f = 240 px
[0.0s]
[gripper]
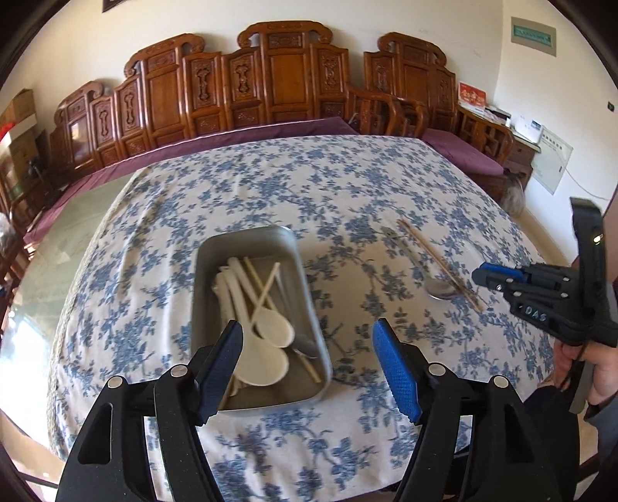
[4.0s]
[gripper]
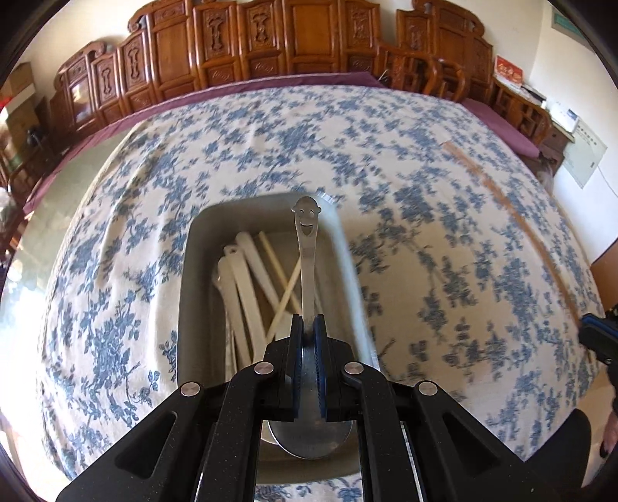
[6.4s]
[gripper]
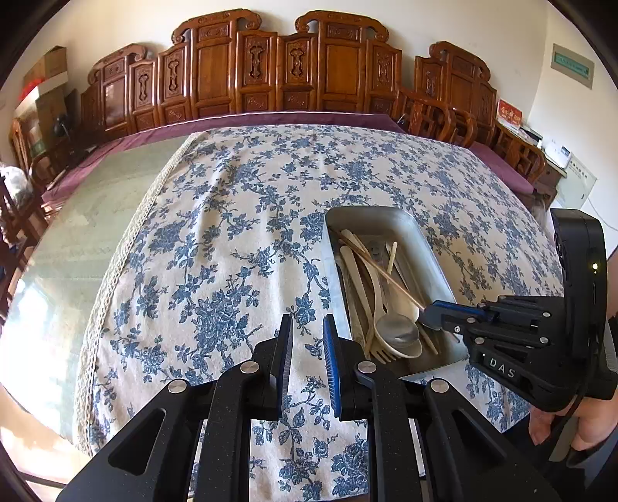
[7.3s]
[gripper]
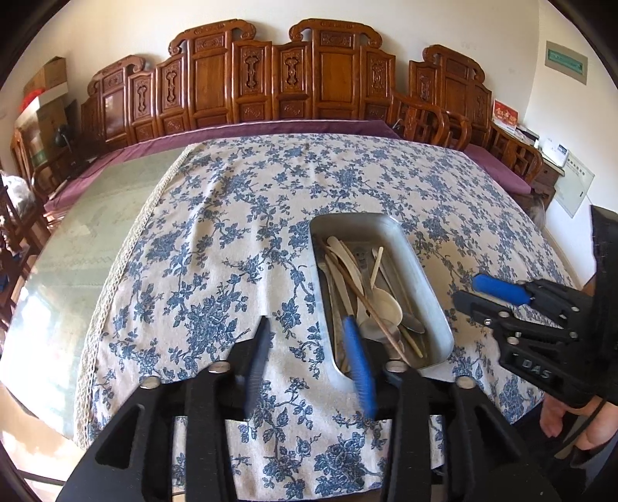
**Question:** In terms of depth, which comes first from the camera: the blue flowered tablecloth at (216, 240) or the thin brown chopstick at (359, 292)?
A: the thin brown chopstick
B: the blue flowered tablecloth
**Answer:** A

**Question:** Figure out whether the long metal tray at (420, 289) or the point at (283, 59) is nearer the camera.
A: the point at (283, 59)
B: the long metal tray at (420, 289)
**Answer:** B

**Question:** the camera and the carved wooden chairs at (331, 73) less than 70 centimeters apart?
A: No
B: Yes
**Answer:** A

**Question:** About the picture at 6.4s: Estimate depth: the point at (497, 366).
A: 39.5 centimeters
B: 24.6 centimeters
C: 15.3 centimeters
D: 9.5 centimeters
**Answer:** D

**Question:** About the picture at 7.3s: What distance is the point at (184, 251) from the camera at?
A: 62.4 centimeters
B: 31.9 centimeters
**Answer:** B

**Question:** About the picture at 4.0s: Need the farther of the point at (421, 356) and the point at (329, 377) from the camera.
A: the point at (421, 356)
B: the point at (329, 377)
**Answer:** A

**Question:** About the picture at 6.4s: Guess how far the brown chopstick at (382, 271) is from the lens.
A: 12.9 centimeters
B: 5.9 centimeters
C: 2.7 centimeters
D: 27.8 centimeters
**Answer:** D

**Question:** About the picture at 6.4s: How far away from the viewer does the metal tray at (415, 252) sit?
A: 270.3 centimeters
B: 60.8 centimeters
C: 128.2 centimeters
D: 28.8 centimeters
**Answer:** D

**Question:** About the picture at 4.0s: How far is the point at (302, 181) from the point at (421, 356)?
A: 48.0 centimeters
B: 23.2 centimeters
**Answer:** B

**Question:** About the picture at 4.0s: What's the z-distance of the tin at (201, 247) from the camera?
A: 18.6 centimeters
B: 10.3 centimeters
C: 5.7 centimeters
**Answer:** A

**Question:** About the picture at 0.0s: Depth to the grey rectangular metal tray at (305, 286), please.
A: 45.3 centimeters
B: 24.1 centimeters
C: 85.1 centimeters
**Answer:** B

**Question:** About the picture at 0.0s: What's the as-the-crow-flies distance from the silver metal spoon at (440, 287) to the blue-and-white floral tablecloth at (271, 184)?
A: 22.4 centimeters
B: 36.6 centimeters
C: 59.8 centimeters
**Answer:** B

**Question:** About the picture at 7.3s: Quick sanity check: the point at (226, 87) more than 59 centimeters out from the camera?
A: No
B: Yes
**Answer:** B

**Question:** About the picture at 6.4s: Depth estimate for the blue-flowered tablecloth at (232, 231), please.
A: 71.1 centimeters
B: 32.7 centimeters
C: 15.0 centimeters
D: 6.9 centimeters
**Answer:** B

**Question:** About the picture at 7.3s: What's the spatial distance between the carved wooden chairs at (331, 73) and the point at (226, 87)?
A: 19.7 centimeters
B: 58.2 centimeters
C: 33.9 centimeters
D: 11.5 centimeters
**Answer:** B

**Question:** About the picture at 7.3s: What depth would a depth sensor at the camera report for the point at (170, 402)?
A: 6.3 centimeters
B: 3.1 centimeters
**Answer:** A

